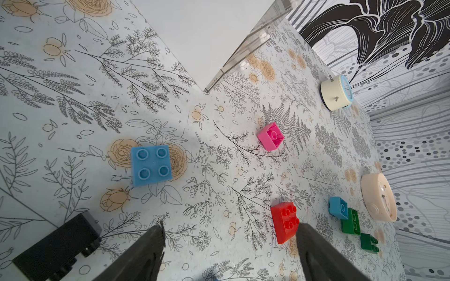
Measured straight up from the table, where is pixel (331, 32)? about 5.0 cm
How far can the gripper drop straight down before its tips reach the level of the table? about 8.8 cm
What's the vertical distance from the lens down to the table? about 17.6 cm
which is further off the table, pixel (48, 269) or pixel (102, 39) pixel (48, 269)
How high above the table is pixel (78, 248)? about 3.2 cm
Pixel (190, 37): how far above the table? about 4.2 cm
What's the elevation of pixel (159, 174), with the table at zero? about 1.9 cm
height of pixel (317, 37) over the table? about 1.7 cm
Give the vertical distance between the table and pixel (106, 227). about 0.0 cm
